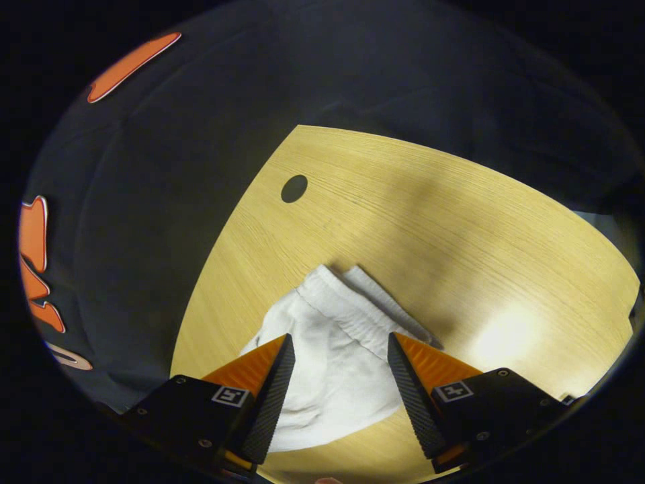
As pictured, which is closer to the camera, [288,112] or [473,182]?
[473,182]

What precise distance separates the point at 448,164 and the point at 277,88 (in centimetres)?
35.4

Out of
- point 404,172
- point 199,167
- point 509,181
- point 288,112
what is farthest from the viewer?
point 288,112

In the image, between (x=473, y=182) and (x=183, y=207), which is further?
(x=183, y=207)

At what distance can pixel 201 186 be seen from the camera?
338 mm

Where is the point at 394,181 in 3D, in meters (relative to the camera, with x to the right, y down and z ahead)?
(0.090, -0.087, 0.251)

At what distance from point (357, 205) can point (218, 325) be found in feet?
1.13

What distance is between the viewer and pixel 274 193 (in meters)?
0.37

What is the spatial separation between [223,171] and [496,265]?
0.44m

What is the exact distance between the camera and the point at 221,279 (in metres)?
0.38

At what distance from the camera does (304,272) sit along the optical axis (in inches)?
10.91

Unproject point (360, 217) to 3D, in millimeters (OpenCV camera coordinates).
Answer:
(47, -34, 260)

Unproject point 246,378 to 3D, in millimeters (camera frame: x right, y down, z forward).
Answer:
(-39, 75, 81)

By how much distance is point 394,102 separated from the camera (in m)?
0.38

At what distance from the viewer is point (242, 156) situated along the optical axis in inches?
14.52

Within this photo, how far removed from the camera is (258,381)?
0.08 m

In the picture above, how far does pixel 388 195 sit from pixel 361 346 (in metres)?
0.20

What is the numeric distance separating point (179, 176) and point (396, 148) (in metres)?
0.35

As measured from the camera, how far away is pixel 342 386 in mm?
191

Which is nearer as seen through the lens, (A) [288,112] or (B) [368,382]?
(B) [368,382]

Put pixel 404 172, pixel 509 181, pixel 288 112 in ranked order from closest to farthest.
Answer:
pixel 509 181 → pixel 404 172 → pixel 288 112

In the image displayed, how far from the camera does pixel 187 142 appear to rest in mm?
269

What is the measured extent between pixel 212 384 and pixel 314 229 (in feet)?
0.81
